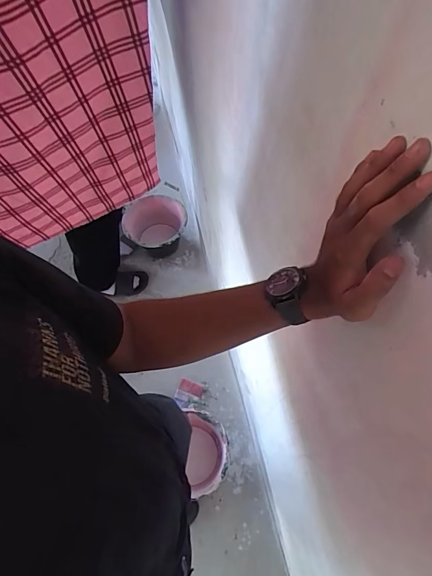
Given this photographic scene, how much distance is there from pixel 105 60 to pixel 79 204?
33.0cm

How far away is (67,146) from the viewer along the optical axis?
24.15 inches

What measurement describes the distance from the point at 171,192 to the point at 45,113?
117.4cm

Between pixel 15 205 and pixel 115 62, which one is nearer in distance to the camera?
pixel 115 62

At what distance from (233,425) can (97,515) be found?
1.27 meters

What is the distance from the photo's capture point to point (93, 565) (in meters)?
0.28

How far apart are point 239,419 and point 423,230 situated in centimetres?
135.2

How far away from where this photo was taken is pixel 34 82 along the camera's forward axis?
48.4 cm

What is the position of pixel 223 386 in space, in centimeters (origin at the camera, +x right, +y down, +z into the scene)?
(3.1, 40.8, 155.4)

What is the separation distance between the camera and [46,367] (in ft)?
0.92

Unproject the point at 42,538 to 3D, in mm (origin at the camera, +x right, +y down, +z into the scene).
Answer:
(-116, 168, 252)

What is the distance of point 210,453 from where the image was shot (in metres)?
1.69

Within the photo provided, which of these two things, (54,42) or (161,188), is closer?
(54,42)

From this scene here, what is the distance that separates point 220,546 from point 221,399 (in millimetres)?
503

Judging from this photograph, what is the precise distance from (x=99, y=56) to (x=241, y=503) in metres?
1.43

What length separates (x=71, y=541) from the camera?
267 mm

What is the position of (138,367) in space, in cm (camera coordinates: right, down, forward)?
(-9.7, 10.0, 47.4)

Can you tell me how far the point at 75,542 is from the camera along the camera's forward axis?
0.27 m

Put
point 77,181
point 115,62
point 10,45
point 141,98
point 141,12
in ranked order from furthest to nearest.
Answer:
1. point 77,181
2. point 141,98
3. point 115,62
4. point 141,12
5. point 10,45

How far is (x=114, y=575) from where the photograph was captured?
30.9 cm

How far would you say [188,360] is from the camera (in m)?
0.46

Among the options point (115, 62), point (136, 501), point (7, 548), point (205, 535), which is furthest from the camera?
point (205, 535)

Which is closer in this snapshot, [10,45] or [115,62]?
[10,45]
